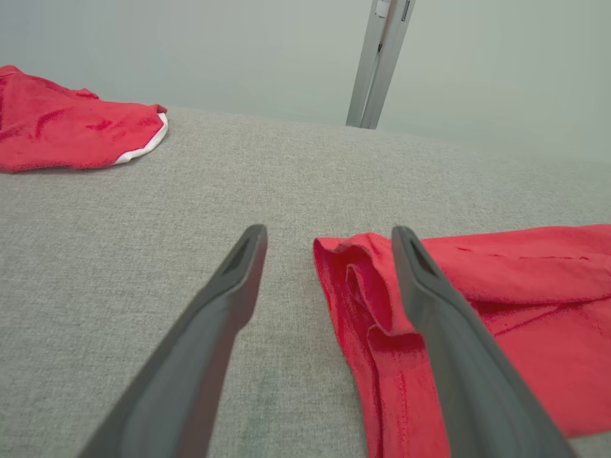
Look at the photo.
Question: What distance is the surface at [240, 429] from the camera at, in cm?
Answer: 14.4cm

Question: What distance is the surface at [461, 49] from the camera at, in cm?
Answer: 60.3cm

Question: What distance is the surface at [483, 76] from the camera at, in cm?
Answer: 63.8cm

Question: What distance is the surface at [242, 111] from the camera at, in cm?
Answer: 67.9cm

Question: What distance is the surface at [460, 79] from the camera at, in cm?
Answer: 64.5cm

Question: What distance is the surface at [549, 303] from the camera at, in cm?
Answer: 19.3cm

